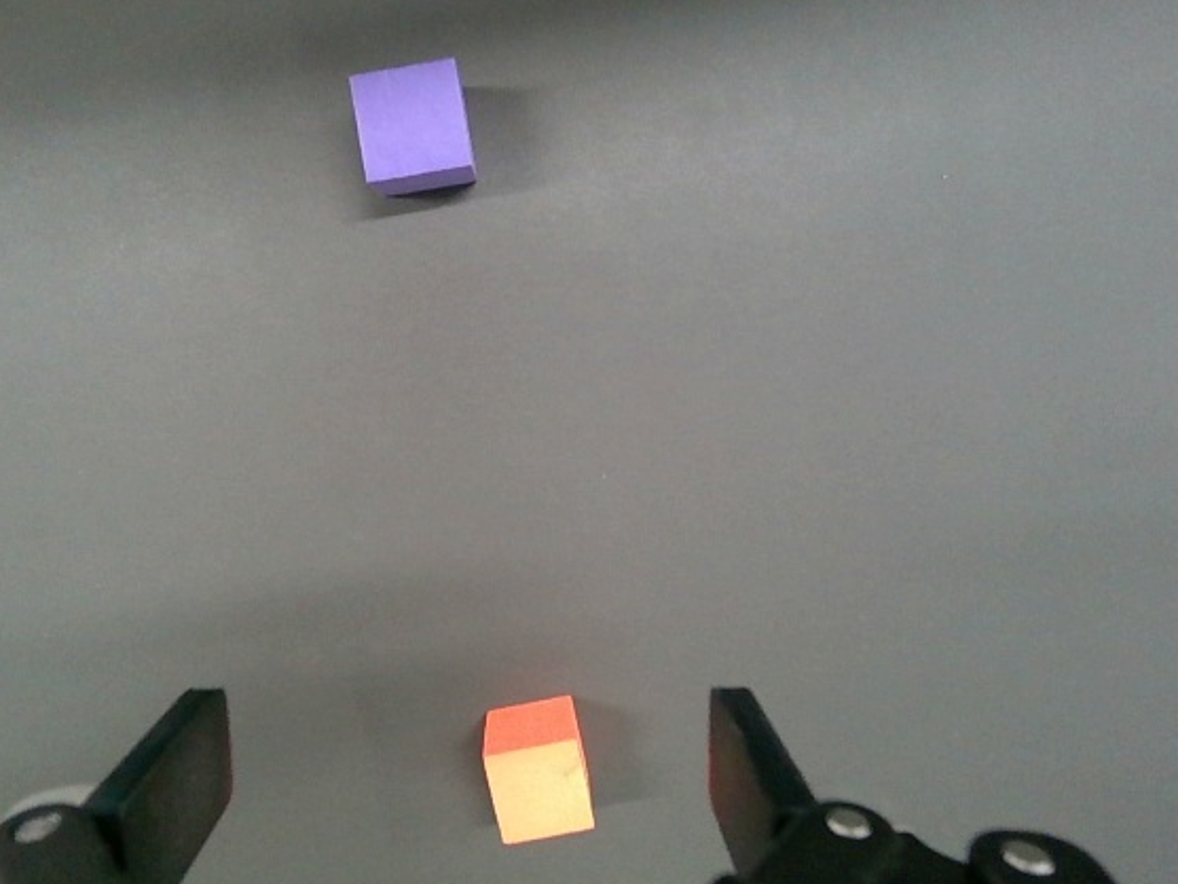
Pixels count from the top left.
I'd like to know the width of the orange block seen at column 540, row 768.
6.5 centimeters.

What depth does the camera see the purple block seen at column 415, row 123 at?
46.4 centimeters.

